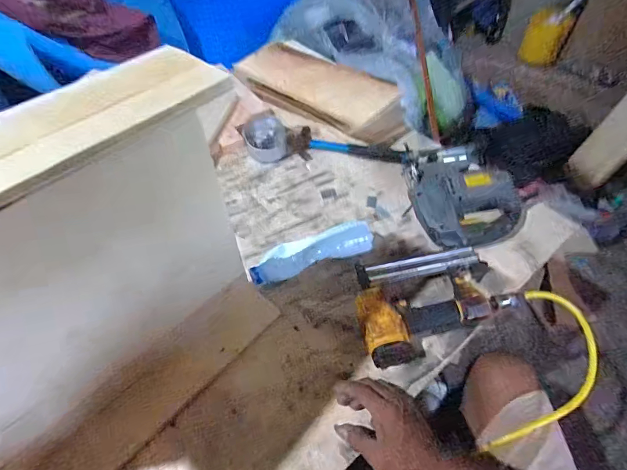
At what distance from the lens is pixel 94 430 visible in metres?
0.464

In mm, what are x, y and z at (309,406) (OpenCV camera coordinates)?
(-5, 243, 513)

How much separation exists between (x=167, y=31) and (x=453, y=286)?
6.071 feet

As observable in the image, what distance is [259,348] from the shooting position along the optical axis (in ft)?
1.885

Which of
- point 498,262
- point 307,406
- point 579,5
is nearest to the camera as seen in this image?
point 307,406

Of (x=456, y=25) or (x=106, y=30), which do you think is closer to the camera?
(x=106, y=30)

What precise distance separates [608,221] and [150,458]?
1.744 meters

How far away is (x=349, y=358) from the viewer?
55.6cm

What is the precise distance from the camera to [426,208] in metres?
0.676

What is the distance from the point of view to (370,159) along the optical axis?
2.724ft

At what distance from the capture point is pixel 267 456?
0.471m

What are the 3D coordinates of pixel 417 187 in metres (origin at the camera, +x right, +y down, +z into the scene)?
(0.200, -0.093, 0.701)

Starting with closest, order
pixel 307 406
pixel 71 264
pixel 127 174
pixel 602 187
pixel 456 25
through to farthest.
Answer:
pixel 71 264, pixel 127 174, pixel 307 406, pixel 602 187, pixel 456 25

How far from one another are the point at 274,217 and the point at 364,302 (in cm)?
28.5

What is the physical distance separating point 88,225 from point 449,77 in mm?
1662

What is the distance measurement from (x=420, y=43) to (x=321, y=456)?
1.620 meters

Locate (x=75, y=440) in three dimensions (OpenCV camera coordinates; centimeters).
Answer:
(-29.5, 25.6, 45.1)

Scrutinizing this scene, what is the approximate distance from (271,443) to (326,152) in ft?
2.012

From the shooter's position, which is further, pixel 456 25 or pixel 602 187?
pixel 456 25

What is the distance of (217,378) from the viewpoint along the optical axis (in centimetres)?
54.9

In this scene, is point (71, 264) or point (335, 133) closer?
point (71, 264)

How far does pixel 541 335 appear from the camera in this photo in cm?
57.2

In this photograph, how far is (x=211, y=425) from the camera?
1.623ft
